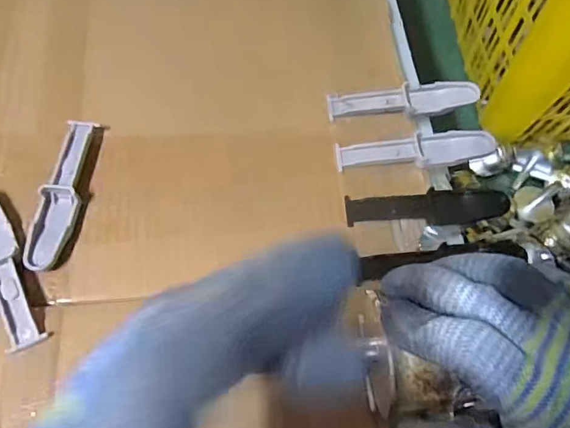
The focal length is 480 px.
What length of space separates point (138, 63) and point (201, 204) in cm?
12.8

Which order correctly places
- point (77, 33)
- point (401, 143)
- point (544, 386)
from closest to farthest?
1. point (544, 386)
2. point (401, 143)
3. point (77, 33)

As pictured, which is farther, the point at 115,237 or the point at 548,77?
the point at 548,77

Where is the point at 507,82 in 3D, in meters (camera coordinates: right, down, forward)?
(0.339, -0.200, 0.744)

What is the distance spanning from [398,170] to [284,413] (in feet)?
0.560

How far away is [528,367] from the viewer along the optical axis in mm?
179

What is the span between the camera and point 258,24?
0.377 meters

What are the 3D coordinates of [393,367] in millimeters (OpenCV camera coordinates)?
(48, 68, 212)

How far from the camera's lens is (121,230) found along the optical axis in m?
0.302

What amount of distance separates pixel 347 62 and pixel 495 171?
0.518 m

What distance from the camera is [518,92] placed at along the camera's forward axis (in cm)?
73.8

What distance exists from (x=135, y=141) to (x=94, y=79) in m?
0.063

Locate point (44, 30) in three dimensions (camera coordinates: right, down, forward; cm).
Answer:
(-18.4, -13.9, 37.0)

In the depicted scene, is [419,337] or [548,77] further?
[548,77]

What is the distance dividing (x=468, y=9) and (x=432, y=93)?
2.048ft

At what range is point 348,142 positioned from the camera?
1.103 feet

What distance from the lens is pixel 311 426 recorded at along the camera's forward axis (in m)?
0.257

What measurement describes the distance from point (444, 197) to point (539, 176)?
21.97 inches

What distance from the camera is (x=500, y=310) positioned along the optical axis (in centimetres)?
19.8

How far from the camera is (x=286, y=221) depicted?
1.021ft

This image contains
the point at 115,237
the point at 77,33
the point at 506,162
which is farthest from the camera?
the point at 506,162

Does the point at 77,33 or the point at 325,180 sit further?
the point at 77,33

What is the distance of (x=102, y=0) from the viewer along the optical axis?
0.387m
